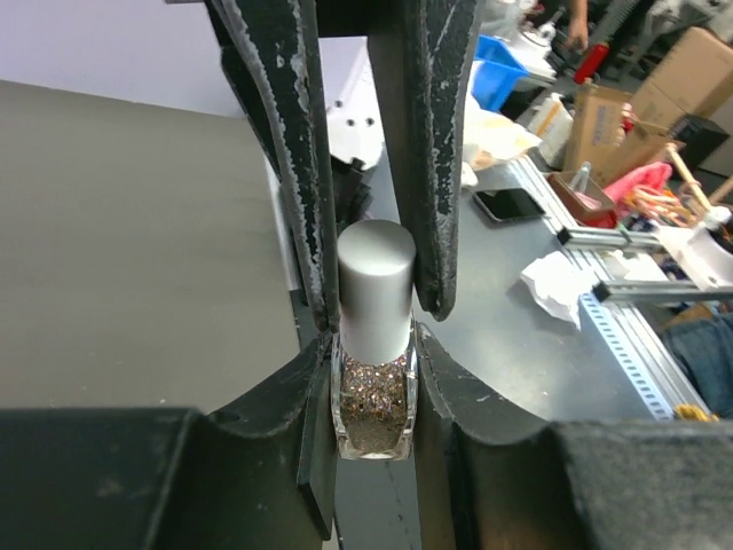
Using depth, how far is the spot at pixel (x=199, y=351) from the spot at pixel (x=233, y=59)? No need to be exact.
~38 cm
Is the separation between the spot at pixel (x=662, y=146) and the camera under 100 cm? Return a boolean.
False
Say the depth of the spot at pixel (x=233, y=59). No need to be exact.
~11 cm
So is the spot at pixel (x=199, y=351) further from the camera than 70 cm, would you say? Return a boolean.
False
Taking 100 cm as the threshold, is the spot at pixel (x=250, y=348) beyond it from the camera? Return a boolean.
False
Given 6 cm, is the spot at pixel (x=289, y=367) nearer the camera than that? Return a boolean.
False
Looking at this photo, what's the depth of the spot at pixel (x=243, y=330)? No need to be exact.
~47 cm
